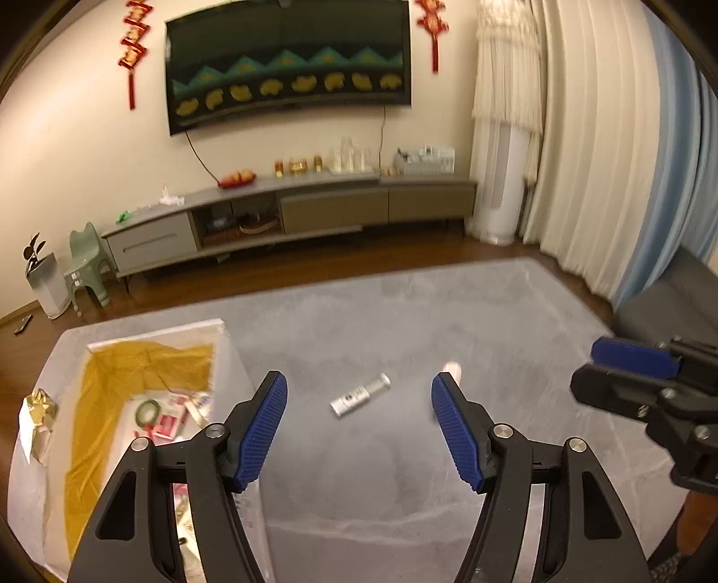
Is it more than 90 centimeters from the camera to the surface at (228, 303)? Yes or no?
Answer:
no
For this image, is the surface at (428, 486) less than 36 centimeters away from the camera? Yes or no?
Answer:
yes
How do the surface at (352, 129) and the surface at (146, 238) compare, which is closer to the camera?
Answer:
the surface at (146, 238)
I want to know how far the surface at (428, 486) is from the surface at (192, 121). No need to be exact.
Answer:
176 centimeters
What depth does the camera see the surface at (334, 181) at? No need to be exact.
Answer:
130 centimeters
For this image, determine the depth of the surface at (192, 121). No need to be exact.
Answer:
106 centimeters
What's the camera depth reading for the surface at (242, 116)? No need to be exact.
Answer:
116 centimeters
